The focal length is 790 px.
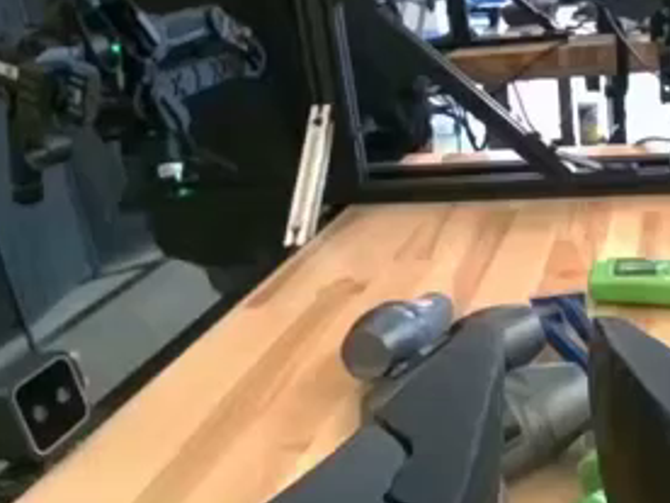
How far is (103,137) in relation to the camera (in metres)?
0.880

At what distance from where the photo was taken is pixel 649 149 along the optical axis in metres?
0.798

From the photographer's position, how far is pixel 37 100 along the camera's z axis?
0.772m

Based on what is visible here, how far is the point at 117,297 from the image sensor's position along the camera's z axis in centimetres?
297.1

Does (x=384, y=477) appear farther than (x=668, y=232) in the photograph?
No

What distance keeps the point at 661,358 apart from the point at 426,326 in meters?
0.388

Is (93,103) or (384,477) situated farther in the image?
(93,103)

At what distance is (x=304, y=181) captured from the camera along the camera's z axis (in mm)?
783

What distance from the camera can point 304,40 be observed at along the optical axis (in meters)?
0.794

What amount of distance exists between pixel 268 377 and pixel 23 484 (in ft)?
0.470

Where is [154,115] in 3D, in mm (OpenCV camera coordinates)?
(-189, -147, 904)

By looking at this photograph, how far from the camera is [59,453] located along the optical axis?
47.6cm

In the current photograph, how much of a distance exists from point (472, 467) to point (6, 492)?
0.442 metres

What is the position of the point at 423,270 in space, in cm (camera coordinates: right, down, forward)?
(7.3, 1.6, 64.0)

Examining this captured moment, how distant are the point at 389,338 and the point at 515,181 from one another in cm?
36.8

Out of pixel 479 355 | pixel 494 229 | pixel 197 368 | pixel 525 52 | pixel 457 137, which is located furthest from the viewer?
pixel 525 52

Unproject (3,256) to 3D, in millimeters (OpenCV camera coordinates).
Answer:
(-1001, 13, 2688)

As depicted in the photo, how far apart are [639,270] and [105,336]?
2345 mm

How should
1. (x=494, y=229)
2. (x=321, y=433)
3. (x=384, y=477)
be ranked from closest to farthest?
(x=384, y=477) → (x=321, y=433) → (x=494, y=229)

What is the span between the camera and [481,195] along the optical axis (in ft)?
2.574

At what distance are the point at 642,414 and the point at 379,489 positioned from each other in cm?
3.2

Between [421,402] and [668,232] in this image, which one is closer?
[421,402]

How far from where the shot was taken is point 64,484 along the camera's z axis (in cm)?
45.3
